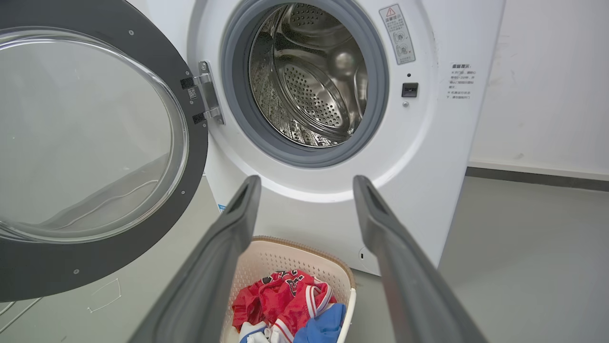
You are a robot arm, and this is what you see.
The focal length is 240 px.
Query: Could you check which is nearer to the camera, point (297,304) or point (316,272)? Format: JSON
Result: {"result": "point (297,304)"}
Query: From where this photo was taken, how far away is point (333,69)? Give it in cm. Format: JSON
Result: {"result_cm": 77.1}
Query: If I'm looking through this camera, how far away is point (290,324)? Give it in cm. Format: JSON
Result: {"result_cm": 44.3}
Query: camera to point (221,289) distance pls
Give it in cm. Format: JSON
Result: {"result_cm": 7.0}
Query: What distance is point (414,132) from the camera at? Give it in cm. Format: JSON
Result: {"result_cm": 39.2}
